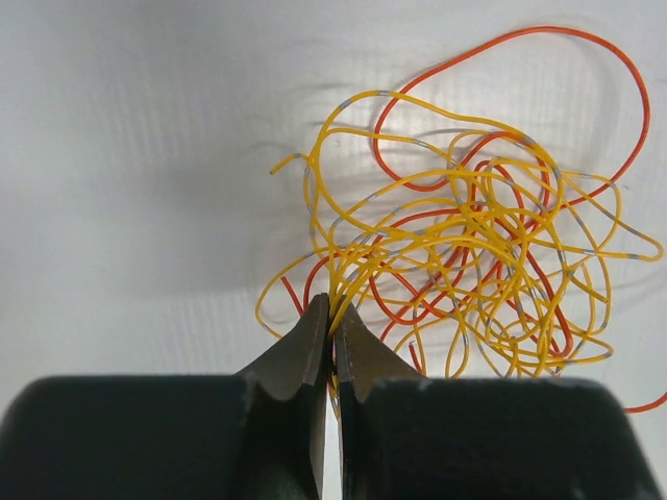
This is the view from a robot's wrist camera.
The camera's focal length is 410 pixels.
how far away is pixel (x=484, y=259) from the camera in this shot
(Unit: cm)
17.1cm

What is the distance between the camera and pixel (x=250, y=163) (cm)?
15.1cm

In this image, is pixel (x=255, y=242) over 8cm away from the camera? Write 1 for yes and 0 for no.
1

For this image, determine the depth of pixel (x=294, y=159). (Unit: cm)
15.1cm

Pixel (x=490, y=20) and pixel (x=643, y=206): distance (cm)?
10.3cm

